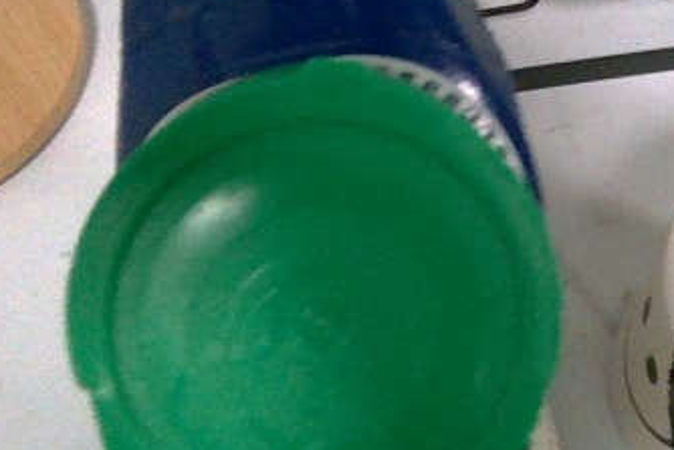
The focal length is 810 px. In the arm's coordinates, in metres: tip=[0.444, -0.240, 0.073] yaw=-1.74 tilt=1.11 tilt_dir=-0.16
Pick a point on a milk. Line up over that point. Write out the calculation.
Milk: at (335, 253)
Where the gripper would land: (495, 333)
Gap right in the image ~ -0.016 m
Gap up in the image ~ -0.013 m, after correcting for the viewing angle (in raw pixels, the point is above the landing spot)
Image right, in the arm's axes = (cos(yaw), sin(yaw)) = (cos(-1.74), sin(-1.74)) = (-0.168, -0.986)
Image up, in the arm's axes = (-sin(yaw), cos(yaw)) = (0.986, -0.168)
Move = gap right * image right + gap up * image up = -0.016 * (-0.168, -0.986) + (-0.013) * (0.986, -0.168) = (-0.010, 0.018) m
Target = tip + move = (0.444, -0.240) + (-0.010, 0.018) = (0.434, -0.222) m
Distance to move = sqrt((-0.010)**2 + 0.018**2) = 0.021 m
Already lined up (within 0.02 m)? 0.021 >= 0.02, so no
